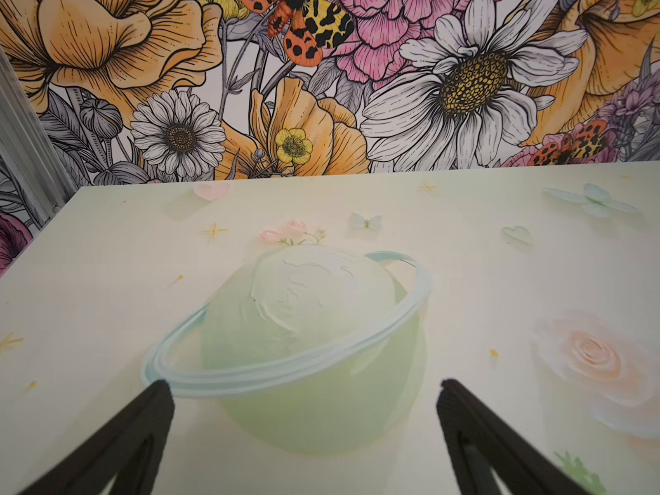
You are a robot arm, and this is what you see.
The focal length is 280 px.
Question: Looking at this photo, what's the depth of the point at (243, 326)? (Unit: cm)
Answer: 22.7 cm

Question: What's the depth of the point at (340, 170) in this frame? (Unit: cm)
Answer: 47.1 cm

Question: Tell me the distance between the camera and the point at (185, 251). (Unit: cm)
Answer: 28.3 cm

